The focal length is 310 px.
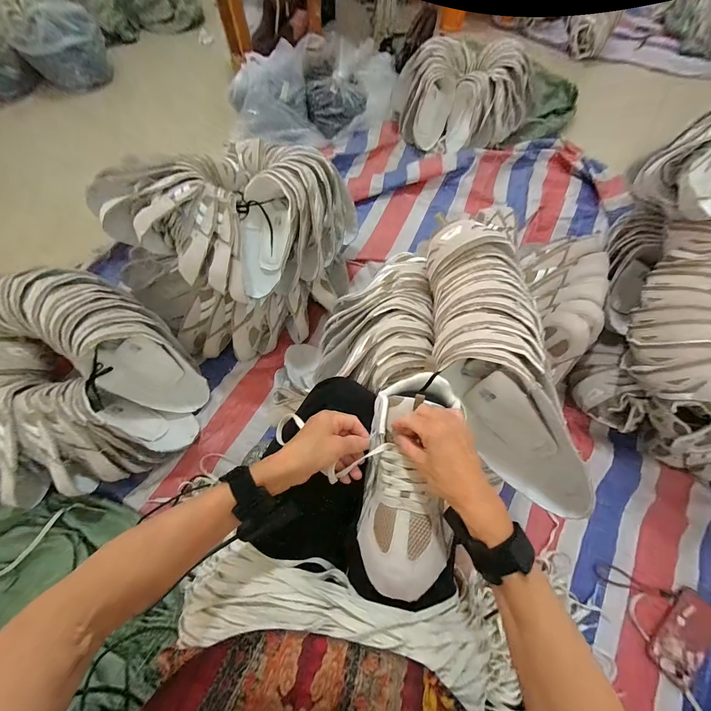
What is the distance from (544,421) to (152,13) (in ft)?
6.379

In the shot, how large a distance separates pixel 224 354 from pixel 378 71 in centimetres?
122.1

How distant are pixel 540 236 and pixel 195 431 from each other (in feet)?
3.579

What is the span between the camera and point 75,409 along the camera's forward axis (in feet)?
1.985

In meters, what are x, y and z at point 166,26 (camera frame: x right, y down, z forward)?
(-0.754, -1.314, 1.251)

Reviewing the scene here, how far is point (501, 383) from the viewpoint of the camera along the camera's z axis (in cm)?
45.4

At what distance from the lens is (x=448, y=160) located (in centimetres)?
102.4

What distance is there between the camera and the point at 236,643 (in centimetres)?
26.6

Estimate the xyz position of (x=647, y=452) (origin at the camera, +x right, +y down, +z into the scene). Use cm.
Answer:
(65.4, 21.9, 70.3)

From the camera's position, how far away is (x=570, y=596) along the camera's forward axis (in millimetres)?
614

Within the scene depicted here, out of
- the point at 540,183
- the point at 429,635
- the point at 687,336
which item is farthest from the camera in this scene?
the point at 540,183

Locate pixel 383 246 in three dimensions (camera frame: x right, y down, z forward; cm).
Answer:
(8.1, -32.4, 92.7)

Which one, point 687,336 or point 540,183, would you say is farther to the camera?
point 540,183

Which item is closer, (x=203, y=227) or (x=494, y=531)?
(x=494, y=531)

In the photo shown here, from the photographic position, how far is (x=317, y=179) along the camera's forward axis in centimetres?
66.9

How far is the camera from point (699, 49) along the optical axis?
1250mm

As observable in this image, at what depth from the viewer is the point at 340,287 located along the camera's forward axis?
2.652 ft

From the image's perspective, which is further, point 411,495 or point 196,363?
point 196,363

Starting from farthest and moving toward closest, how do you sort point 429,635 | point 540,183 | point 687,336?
point 540,183, point 687,336, point 429,635

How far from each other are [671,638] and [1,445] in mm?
1289

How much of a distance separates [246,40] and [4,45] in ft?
2.608

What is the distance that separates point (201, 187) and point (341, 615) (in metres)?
0.752

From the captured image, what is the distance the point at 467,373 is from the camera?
518 mm
